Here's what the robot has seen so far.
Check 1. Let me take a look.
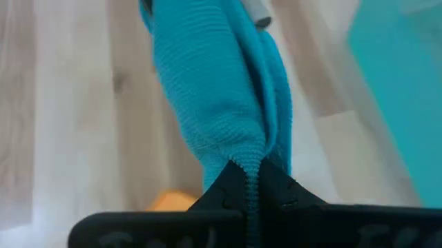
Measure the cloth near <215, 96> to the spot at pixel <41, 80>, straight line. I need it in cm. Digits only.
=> 24.4
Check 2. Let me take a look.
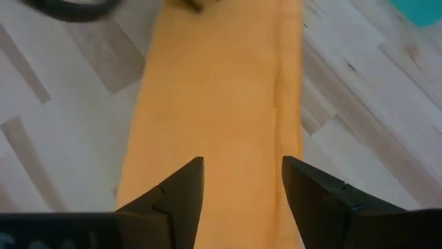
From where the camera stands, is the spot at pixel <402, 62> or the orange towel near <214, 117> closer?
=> orange towel near <214, 117>
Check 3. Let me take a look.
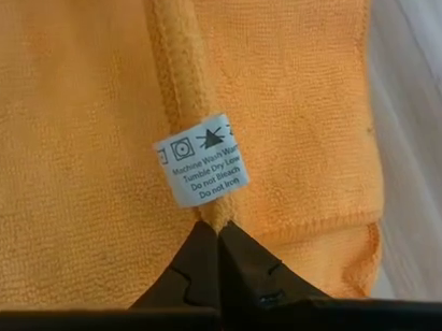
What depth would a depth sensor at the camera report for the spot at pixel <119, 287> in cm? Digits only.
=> 12.0
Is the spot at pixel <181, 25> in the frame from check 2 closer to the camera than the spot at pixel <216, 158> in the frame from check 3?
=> No.
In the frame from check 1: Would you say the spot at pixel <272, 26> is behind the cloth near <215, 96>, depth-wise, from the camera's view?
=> Yes.
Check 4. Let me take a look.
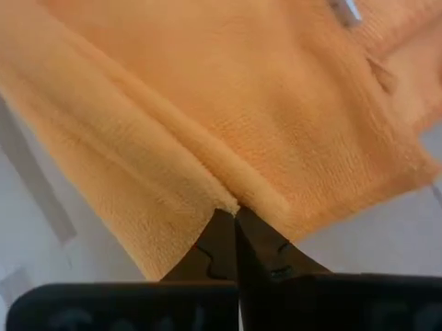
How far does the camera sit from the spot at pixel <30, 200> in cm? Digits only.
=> 11.9
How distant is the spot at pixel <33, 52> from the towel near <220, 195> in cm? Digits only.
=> 9.3
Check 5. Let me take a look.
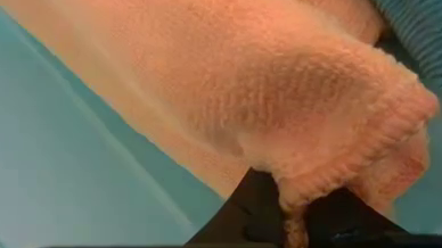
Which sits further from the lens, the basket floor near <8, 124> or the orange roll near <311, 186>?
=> basket floor
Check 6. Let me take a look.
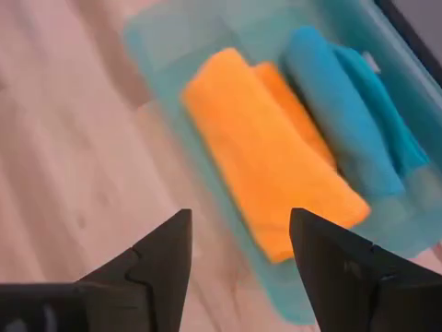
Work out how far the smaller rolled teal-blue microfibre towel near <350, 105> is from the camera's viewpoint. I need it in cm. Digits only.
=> 24.9
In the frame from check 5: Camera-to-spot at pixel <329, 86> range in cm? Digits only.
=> 8.3
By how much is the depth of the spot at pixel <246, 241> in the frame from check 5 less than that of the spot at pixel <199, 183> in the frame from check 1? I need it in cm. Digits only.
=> 13.3
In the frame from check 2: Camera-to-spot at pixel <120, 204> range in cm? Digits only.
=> 17.9
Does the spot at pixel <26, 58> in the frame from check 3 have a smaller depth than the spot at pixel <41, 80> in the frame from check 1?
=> Yes.
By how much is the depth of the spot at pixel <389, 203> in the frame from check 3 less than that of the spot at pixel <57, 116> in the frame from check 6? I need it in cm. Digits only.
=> 10.6
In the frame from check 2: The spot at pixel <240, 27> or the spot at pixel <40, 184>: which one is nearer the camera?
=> spot at pixel <40, 184>
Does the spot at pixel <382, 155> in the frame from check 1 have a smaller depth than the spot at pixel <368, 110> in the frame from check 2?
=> Yes.
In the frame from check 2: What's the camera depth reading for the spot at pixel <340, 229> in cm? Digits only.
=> 6.2
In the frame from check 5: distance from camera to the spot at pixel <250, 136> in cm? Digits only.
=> 9.4
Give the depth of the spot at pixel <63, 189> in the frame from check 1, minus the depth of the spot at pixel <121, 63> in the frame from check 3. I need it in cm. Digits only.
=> 7.2
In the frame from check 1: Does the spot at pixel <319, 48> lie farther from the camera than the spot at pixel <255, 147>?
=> Yes.
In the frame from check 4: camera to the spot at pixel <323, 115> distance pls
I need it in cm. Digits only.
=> 11.9
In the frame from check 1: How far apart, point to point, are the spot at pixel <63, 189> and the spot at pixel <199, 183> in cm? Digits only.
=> 12.8
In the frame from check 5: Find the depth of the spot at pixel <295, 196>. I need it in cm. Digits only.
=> 7.9
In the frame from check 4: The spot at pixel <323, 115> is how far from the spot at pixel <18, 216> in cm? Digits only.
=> 13.1
